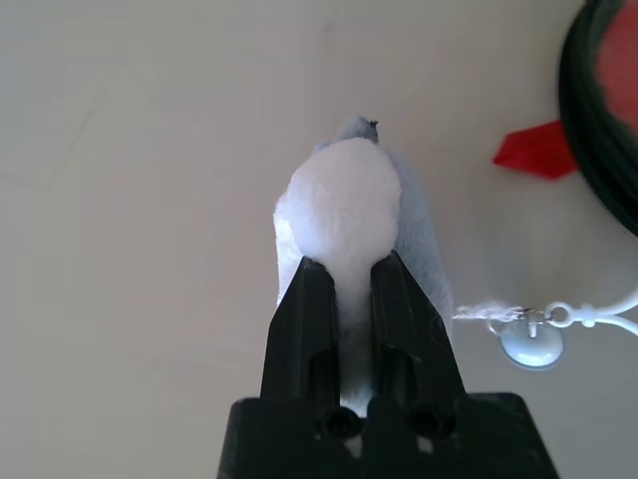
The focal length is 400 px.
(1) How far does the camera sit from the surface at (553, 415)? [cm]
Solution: 13.2cm
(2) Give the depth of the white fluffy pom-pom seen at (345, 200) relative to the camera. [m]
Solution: 0.120m
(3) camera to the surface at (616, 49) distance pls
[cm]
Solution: 16.1cm
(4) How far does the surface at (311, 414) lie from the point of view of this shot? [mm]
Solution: 61mm
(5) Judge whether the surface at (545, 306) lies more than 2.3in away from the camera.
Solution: yes
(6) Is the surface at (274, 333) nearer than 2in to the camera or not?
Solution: no
